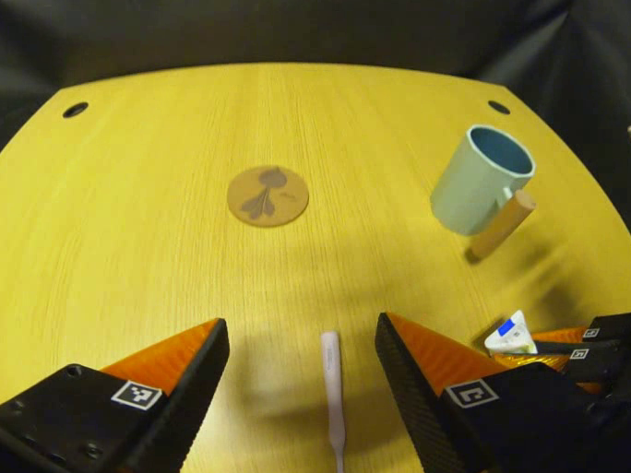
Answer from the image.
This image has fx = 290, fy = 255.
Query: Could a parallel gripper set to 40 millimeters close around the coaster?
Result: No.
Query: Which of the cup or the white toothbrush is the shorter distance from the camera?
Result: The white toothbrush.
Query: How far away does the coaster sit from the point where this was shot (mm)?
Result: Approx. 320 millimeters.
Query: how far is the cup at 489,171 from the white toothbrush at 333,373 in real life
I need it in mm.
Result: Approx. 240 millimeters.
